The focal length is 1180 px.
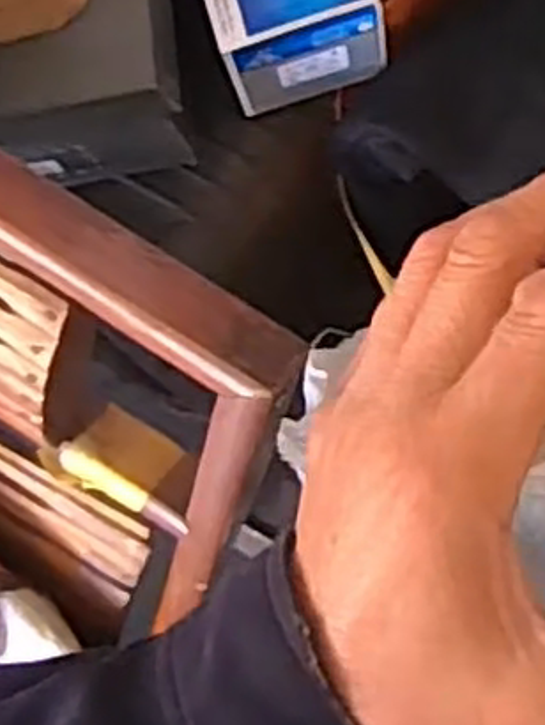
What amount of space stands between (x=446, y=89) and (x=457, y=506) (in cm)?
41.1

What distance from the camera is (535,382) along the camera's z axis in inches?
9.78

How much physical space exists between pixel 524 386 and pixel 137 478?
404 millimetres

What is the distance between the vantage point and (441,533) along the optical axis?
24.9 cm

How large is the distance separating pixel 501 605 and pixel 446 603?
1.2 centimetres

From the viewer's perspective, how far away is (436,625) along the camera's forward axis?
25.3 centimetres

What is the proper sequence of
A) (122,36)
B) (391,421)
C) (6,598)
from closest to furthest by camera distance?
1. (391,421)
2. (122,36)
3. (6,598)

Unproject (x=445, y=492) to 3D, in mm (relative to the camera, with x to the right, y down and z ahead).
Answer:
(36, 27, 249)

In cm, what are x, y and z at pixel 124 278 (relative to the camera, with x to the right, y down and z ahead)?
(-6.5, -3.7, 51.7)

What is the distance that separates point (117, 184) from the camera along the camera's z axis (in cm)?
68.8

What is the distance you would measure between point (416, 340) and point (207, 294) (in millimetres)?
256

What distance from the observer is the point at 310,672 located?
26.8 centimetres

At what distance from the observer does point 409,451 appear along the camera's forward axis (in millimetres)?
254

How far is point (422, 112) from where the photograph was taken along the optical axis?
0.619 m

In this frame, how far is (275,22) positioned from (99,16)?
0.090 metres

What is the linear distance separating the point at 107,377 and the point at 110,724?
0.362 metres

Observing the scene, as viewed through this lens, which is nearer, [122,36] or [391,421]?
[391,421]

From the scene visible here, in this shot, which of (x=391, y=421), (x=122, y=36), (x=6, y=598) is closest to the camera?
(x=391, y=421)

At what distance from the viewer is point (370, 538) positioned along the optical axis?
0.261 m

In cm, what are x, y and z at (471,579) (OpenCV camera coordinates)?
(4.2, 4.6, 25.0)

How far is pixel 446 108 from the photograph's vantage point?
61.7cm
